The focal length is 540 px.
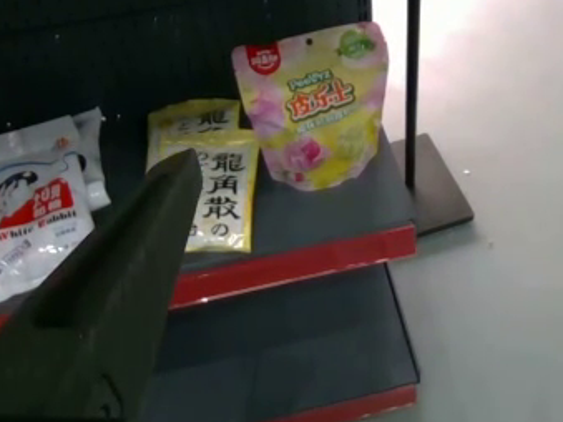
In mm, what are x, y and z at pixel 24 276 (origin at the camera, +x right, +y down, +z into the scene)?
(-292, 75, 690)

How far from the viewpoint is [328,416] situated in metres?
0.975

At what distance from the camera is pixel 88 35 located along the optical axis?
76.2 centimetres

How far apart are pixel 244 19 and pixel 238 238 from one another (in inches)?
12.46

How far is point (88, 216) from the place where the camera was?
2.361ft

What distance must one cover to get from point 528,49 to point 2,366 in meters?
1.737

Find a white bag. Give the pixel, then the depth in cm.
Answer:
(32, 205), 72.1 cm

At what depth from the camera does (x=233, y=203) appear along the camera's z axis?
700 mm

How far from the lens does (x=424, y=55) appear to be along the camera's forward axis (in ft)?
5.138

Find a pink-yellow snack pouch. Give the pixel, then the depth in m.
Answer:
(311,105), 0.631 m

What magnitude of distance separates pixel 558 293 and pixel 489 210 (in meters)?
0.247

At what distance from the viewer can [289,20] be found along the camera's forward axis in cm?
78.0

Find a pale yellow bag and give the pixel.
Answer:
[215,175]

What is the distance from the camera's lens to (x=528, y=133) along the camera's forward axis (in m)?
1.361

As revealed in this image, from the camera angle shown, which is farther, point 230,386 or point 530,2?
point 530,2

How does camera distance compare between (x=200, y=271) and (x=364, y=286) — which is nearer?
(x=200, y=271)

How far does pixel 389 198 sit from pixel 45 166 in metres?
0.438

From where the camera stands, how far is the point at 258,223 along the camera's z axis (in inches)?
27.52

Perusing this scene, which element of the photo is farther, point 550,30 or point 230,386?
point 550,30

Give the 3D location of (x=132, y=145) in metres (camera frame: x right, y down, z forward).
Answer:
(-0.211, -0.095, 0.829)
